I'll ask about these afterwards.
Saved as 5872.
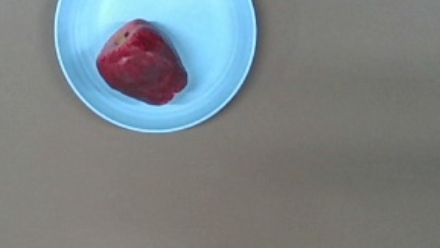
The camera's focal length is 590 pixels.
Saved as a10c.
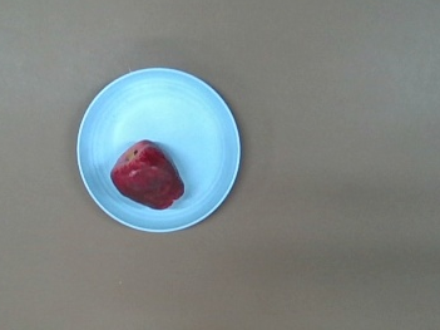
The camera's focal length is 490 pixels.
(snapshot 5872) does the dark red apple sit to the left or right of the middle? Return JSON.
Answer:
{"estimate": "left"}
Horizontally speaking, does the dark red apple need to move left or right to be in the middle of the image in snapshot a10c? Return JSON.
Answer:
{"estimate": "right"}
